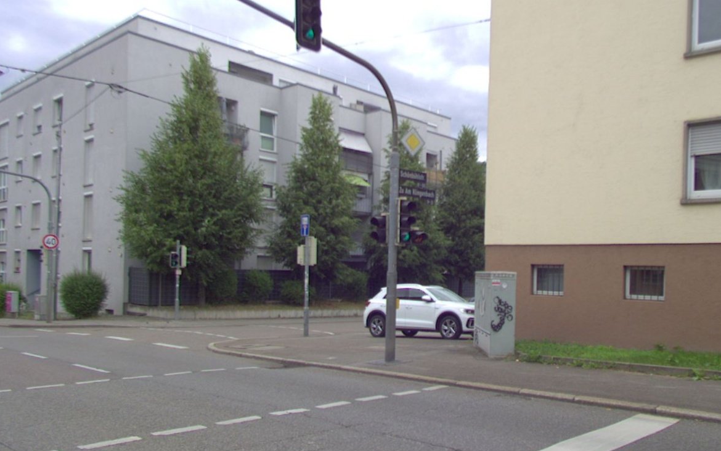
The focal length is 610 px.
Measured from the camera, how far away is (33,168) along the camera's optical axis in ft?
126

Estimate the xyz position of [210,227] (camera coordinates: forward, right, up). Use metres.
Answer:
(26.62, -6.30, -0.15)

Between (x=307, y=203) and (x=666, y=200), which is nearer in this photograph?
(x=666, y=200)

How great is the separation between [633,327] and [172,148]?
2441 cm

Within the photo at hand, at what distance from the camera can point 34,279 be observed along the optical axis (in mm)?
38792

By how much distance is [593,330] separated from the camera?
13.2 metres

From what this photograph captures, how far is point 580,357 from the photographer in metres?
10.4

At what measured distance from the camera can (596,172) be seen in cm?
1341

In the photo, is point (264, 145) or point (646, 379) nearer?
point (646, 379)

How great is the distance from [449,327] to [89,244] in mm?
22174

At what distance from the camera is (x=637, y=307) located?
12533 mm

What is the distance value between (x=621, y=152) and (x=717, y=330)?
4.08 meters

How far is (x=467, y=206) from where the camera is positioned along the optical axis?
38829 mm

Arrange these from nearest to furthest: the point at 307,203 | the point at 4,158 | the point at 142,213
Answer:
the point at 142,213 < the point at 307,203 < the point at 4,158

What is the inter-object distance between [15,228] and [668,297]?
130ft

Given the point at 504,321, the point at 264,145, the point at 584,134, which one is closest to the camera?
the point at 504,321

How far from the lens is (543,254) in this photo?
1421 centimetres

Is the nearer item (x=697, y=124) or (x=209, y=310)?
(x=697, y=124)

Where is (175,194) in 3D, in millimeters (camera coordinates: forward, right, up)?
(26924, -7808, 1251)

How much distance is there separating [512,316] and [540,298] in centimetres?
282

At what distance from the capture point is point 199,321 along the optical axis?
26.6 meters

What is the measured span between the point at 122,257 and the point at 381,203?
15.0m

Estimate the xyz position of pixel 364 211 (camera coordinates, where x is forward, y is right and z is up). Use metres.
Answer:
(40.91, 0.32, 0.85)
